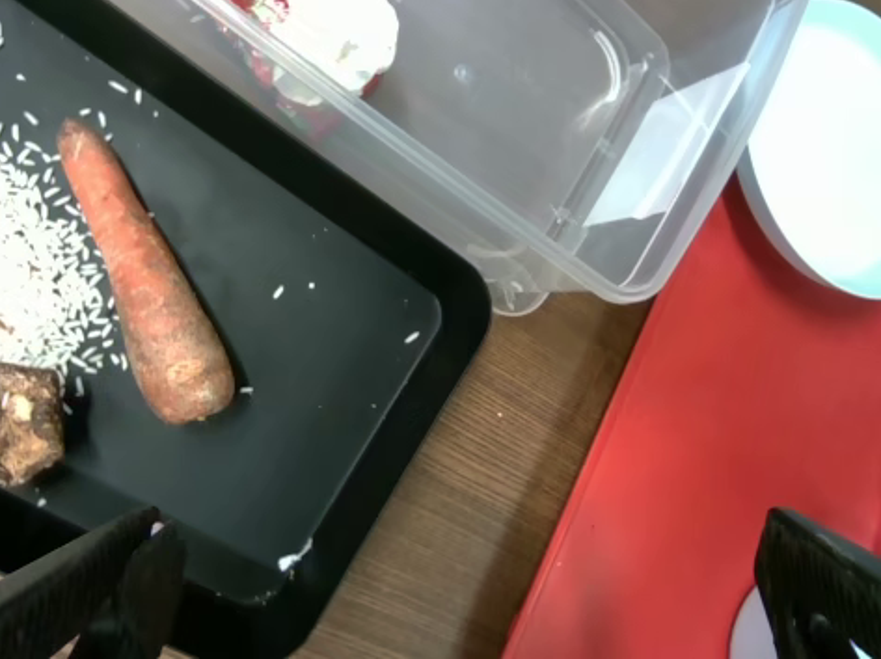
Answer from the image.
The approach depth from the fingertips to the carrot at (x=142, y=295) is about 5in.
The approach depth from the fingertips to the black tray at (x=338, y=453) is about 6in.
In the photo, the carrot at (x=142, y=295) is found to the left of the gripper.
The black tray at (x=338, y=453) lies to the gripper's left.
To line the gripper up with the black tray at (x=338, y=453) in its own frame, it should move 2in left and 4in down.
